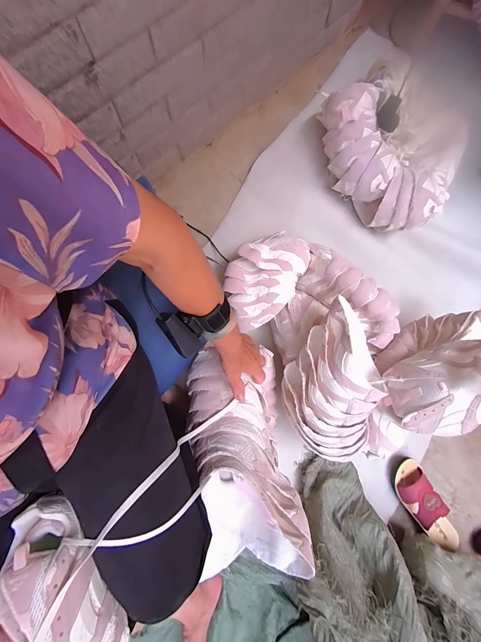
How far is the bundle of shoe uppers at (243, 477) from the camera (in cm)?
47.1
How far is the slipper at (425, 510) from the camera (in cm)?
65.9
